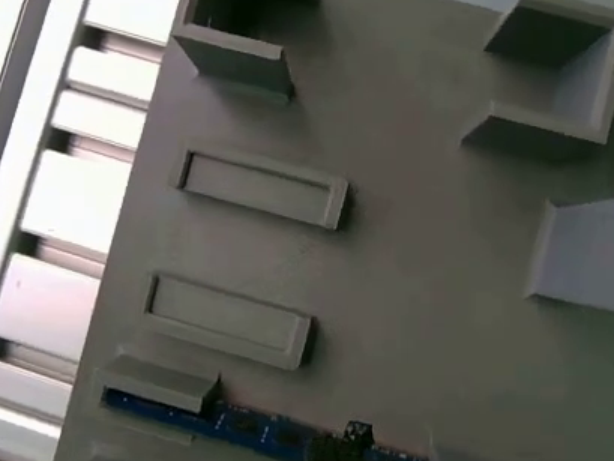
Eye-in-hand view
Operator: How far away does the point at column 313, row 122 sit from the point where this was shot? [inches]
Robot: 8.0 in.
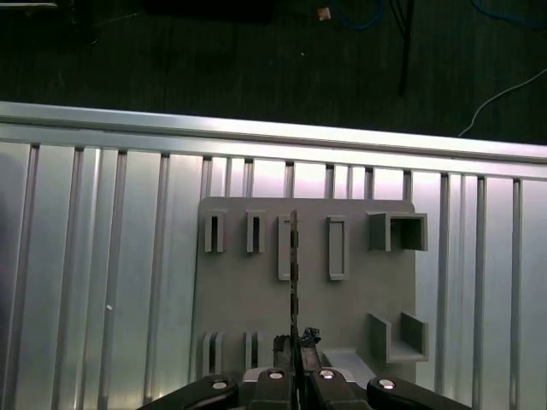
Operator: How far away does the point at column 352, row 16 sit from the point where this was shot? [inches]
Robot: 47.0 in.
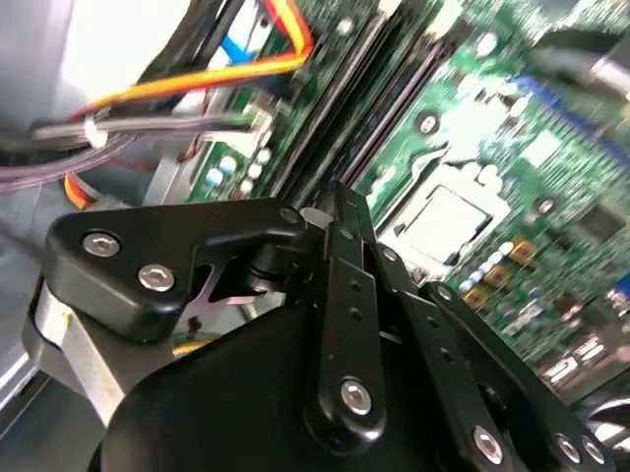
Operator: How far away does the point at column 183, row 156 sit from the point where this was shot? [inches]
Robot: 8.1 in.
